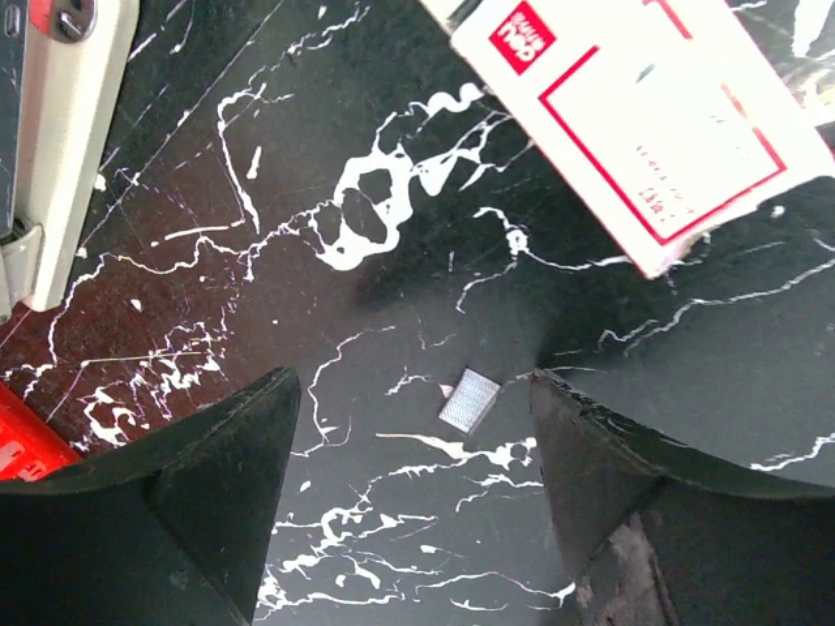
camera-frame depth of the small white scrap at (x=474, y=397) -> Estimated at 6.5 in.
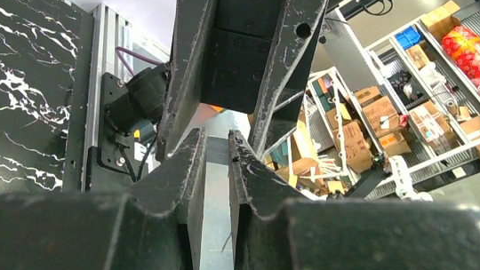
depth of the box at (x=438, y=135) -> Estimated at 142.7 in.
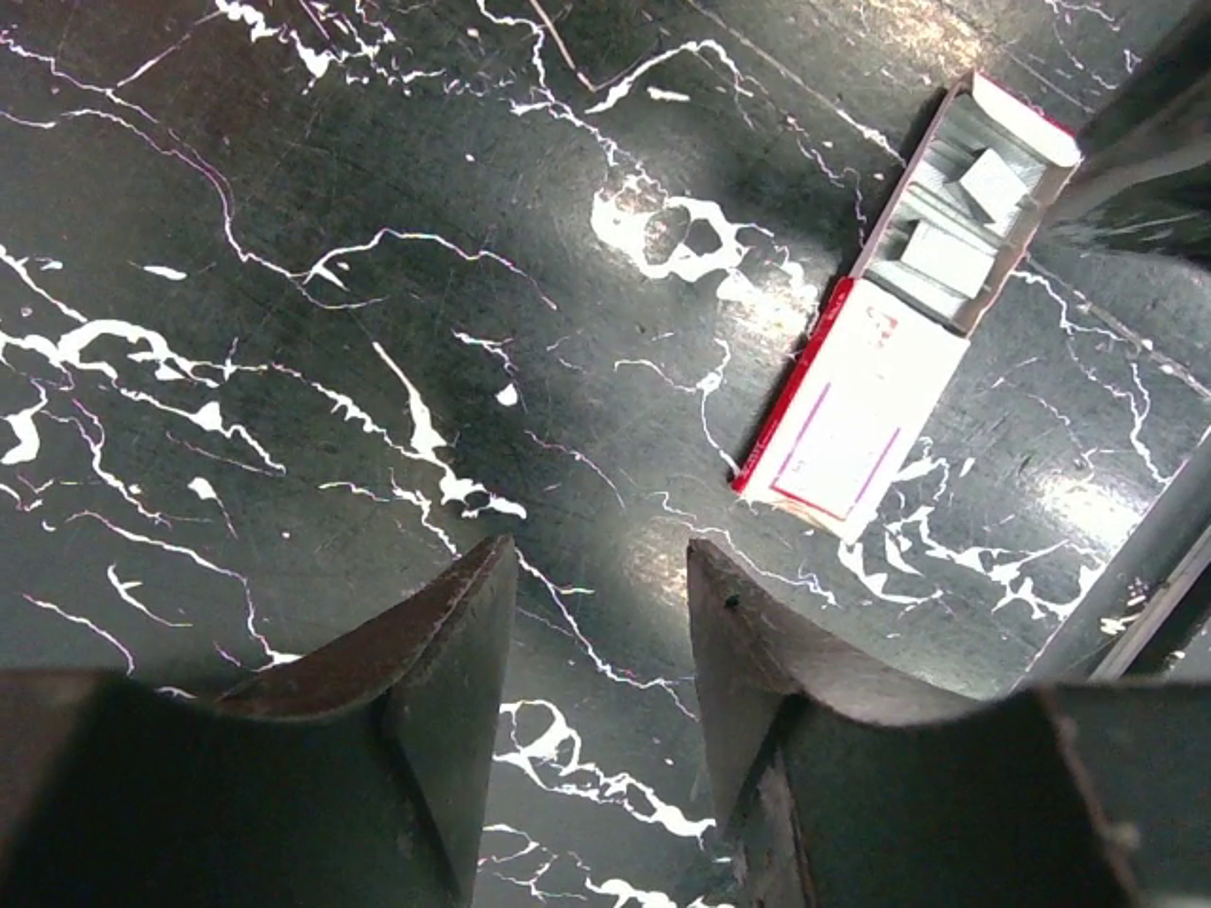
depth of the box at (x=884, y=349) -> Estimated at 8.0 in.
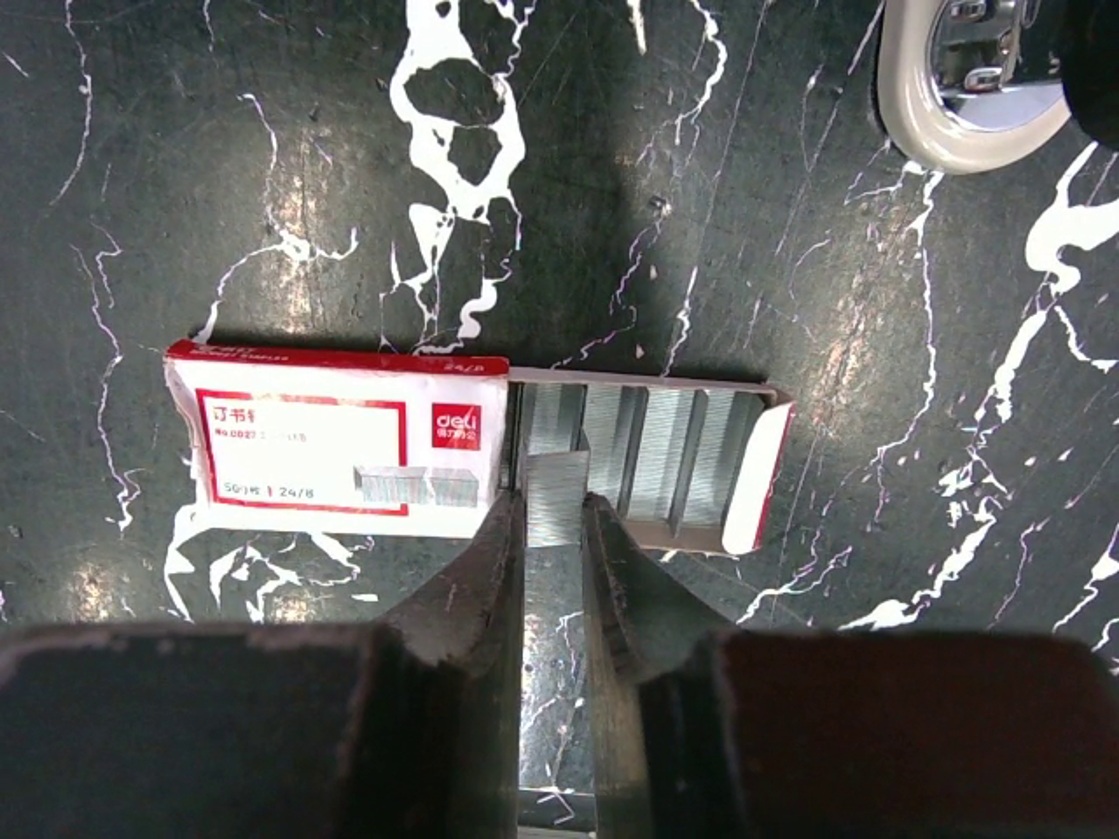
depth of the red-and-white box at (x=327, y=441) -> Estimated at 5.6 in.
